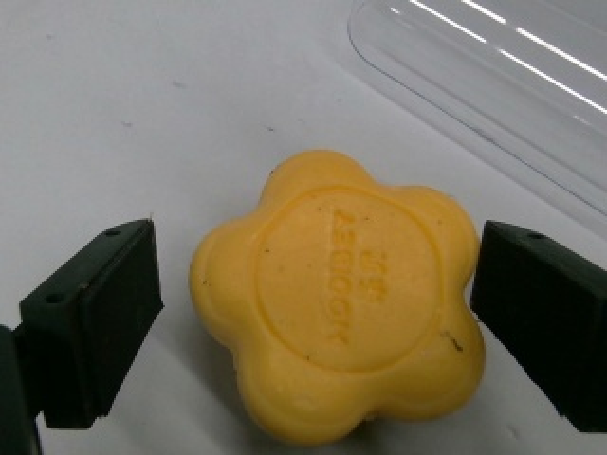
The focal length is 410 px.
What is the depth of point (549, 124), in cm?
13.6
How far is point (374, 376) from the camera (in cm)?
7.7
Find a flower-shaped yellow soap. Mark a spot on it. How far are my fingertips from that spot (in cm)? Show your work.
Where the fingertips would meet: at (312, 251), depth: about 11.2 cm
Flower-shaped yellow soap: at (329, 275), depth: about 8.2 cm
Ahead = object depth - fingertip depth = 8.2 - 11.2 = -3.0 cm
Right of the fingertips: about 0.1 cm
Down from the fingertips: about 0.3 cm
Total distance = sqrt(ahead^2 + right^2 + down^2) = sqrt((-3.0)^2 + 0.1^2 + 0.3^2) = 3.0 cm
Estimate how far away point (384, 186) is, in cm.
9.2
